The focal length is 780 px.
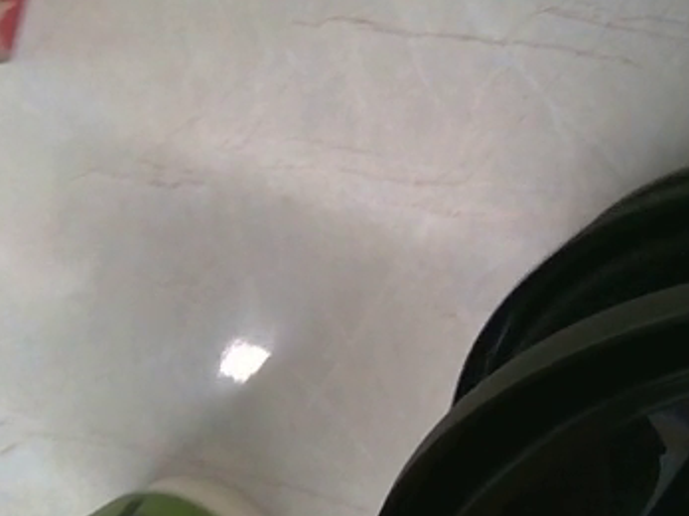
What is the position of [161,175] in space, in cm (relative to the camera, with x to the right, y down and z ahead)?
(-4.6, -2.1, 20.1)

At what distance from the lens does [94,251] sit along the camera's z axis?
0.22 metres

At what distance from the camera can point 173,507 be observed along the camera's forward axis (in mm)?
208

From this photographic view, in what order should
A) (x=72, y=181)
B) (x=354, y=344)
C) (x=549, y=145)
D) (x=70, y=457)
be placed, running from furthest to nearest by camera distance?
1. (x=70, y=457)
2. (x=72, y=181)
3. (x=354, y=344)
4. (x=549, y=145)

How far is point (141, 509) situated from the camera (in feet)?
0.68

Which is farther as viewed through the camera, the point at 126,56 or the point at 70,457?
the point at 70,457

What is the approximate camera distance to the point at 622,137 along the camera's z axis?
0.498ft

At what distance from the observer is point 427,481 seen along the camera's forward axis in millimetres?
77

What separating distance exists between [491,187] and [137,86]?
91mm

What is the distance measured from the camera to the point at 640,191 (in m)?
0.15

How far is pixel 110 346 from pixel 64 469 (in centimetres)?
5.2

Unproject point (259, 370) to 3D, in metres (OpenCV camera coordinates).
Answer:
(-0.022, 0.029, 0.204)

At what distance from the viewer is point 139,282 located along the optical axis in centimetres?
21.3

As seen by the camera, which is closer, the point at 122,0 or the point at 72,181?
the point at 122,0

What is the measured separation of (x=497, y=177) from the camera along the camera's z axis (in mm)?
164

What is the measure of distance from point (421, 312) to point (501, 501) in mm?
106

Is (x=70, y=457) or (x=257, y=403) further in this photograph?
(x=70, y=457)

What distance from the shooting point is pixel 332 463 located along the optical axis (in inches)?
7.98

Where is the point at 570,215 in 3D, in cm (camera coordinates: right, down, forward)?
(4.7, -0.9, 16.0)

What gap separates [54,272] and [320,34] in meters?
0.11

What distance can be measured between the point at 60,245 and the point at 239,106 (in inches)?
2.85

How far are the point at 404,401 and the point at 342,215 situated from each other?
4.8 cm

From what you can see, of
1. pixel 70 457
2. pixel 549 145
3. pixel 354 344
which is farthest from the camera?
pixel 70 457
